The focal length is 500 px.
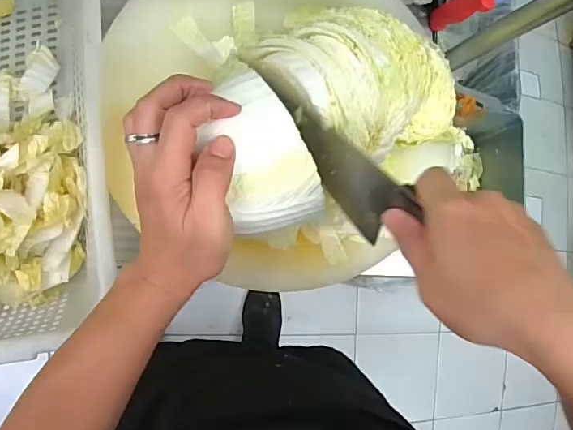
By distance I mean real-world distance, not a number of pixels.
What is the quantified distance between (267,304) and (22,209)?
0.93 m

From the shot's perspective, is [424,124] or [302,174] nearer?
[302,174]

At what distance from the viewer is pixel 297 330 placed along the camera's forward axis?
1332mm

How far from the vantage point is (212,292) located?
4.085 ft

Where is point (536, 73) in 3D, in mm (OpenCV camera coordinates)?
(902, -553, 1629)

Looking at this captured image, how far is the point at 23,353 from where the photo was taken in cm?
37.0

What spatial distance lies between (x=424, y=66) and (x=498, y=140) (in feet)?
2.05

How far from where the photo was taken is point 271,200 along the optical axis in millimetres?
355

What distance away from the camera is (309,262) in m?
0.46

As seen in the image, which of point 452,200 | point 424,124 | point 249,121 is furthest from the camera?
point 424,124

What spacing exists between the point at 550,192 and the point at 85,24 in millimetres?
1638

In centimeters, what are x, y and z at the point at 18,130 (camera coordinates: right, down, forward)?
(-28.4, -9.9, 47.3)

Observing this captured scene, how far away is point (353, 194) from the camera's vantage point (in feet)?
1.25

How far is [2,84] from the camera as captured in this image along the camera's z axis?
47.1 centimetres

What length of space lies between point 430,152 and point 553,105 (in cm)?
145.9

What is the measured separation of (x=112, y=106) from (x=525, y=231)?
0.35m

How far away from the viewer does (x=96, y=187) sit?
1.317 feet

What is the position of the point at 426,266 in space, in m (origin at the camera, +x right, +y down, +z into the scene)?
(0.081, 0.029, 0.280)

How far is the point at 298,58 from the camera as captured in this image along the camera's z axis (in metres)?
0.38

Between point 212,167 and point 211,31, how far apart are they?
20.2 cm

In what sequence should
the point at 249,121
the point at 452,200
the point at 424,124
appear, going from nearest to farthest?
the point at 452,200 < the point at 249,121 < the point at 424,124

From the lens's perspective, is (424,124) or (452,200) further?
(424,124)
